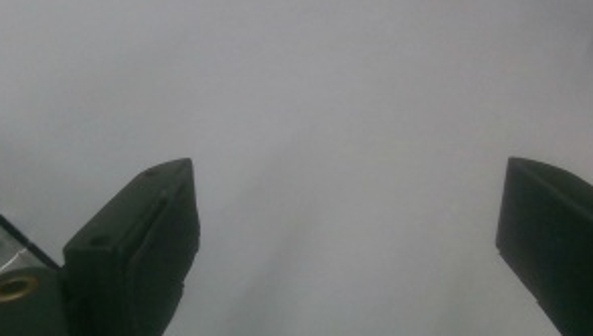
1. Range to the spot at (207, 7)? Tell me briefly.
I'd say 248mm.
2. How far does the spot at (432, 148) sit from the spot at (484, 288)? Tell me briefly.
About 72mm.
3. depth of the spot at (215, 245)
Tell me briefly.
The depth is 177mm.
